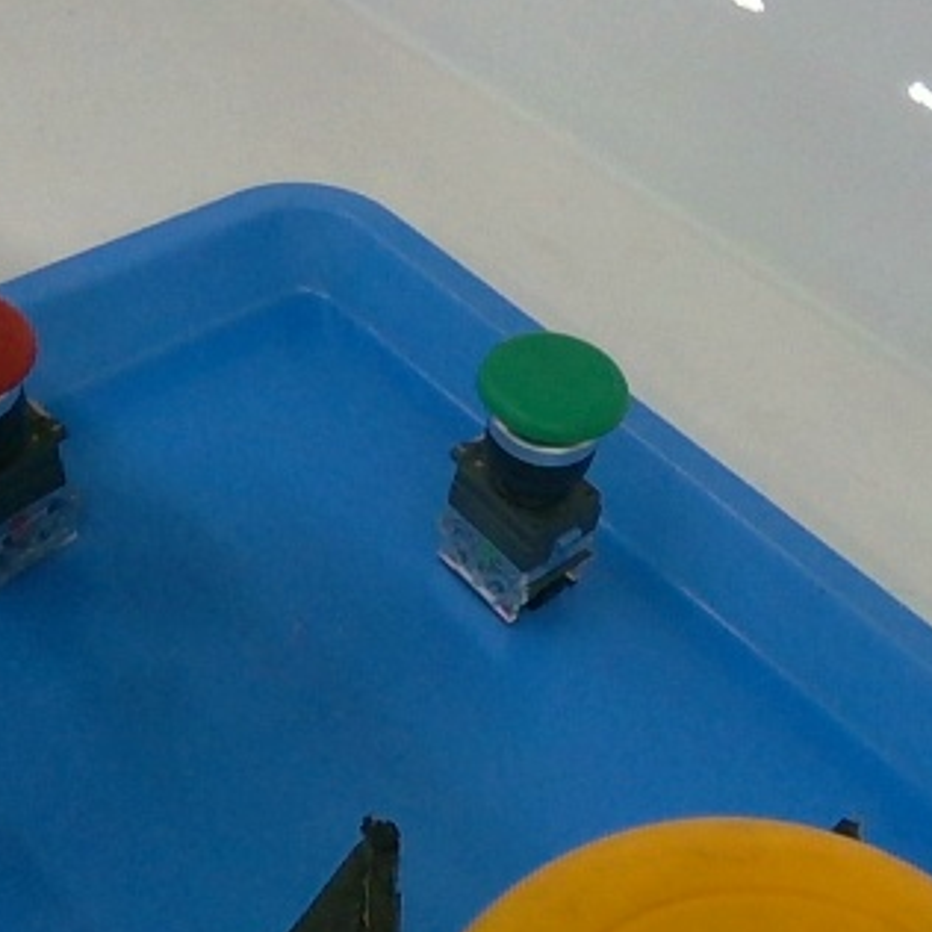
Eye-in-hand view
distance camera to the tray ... 28.1 centimetres
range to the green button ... 29.1 centimetres
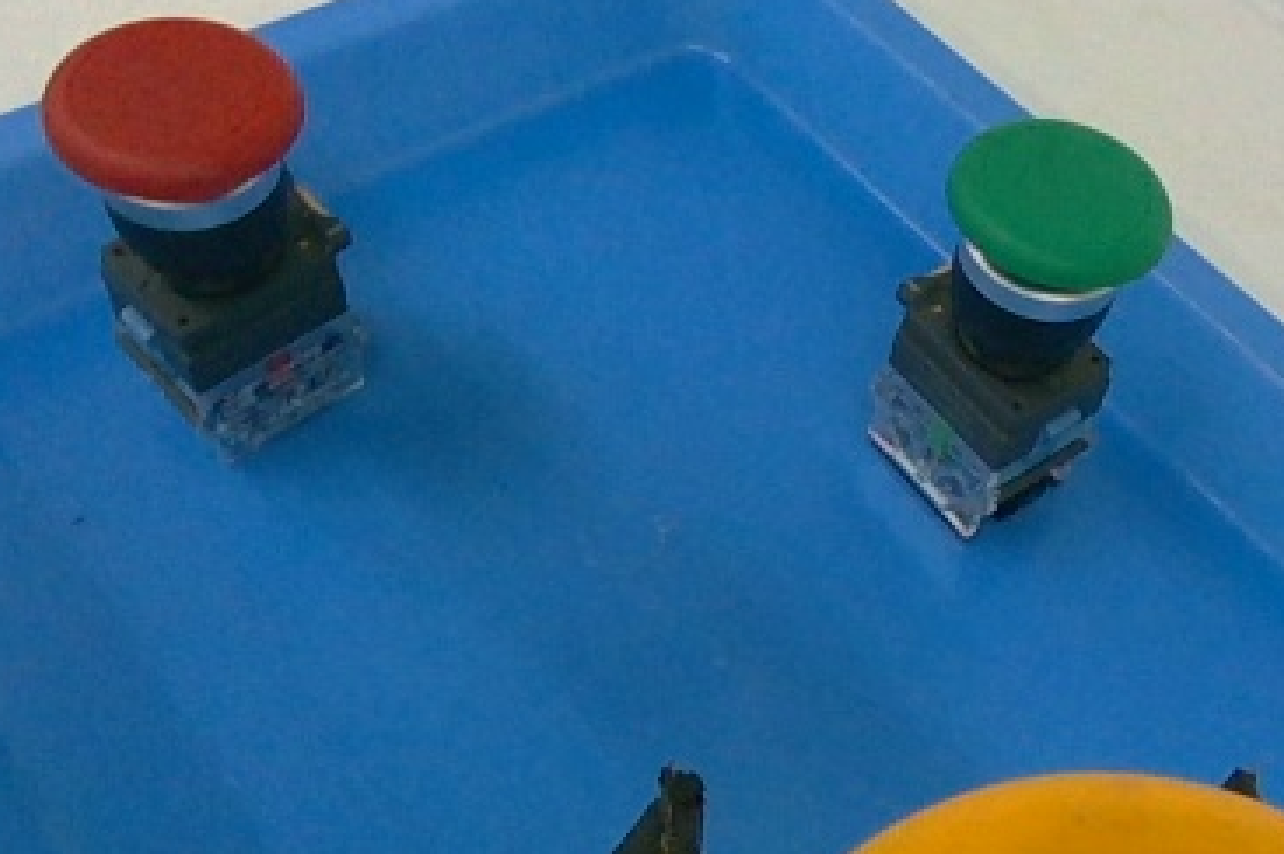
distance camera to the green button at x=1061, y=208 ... 23.2 centimetres
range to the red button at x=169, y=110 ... 21.7 centimetres
